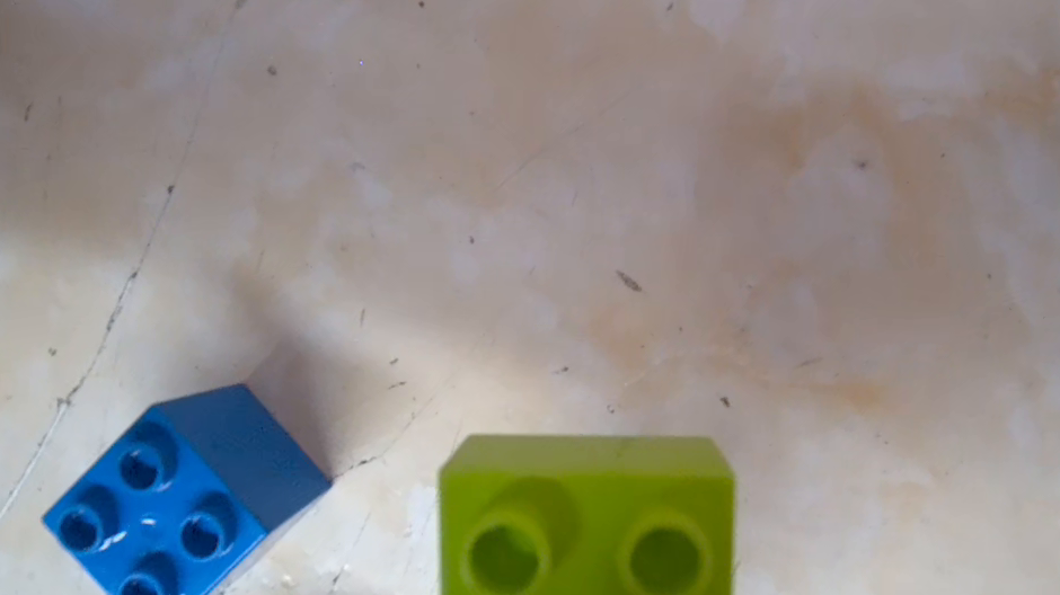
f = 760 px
the blue square near (165, 521) - width = 31 mm.
